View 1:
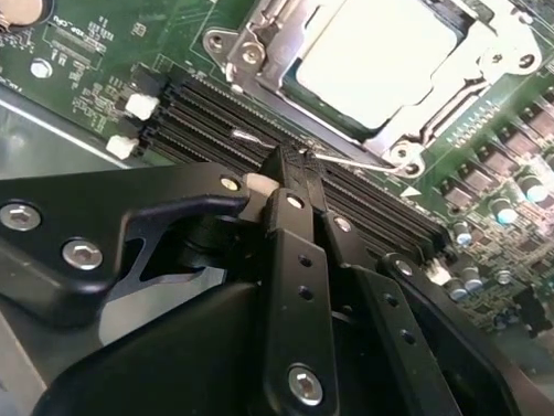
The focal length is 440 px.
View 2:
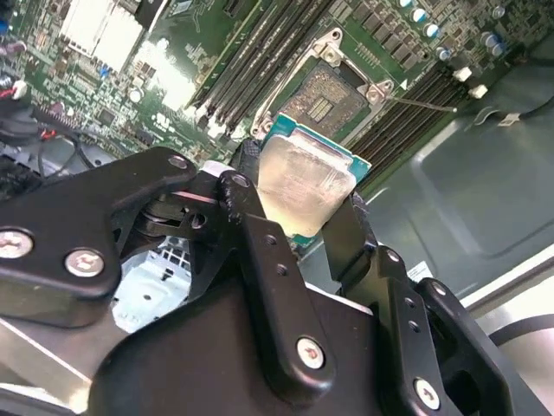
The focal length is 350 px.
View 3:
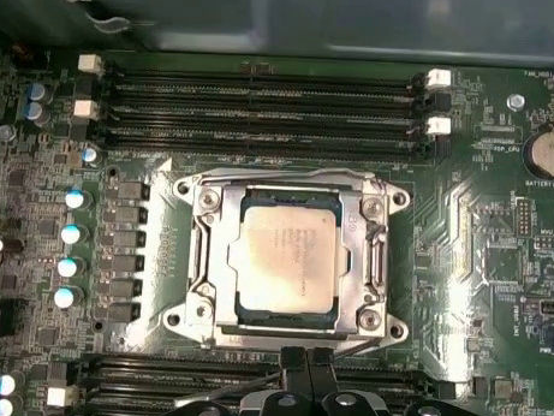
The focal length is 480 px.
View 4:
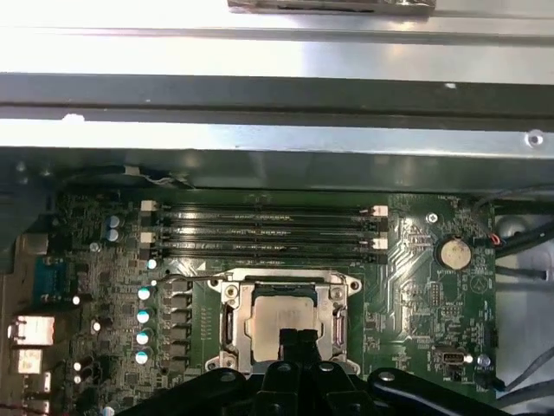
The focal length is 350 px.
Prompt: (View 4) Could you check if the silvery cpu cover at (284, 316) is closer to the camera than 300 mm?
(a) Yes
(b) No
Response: a

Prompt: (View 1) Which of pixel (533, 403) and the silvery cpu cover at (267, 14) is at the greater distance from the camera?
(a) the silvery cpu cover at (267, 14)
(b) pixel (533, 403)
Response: a

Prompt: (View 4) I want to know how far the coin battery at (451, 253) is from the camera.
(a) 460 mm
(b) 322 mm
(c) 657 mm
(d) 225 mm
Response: d

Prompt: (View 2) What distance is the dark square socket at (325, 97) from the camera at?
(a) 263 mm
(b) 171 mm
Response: a

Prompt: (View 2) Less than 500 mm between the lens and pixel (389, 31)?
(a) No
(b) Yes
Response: b

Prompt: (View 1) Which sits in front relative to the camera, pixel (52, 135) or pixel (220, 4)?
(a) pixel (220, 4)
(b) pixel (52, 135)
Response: a

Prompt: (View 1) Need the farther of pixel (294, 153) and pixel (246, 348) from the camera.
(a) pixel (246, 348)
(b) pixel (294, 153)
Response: b

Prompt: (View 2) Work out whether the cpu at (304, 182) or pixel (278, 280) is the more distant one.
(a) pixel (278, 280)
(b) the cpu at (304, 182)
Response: b

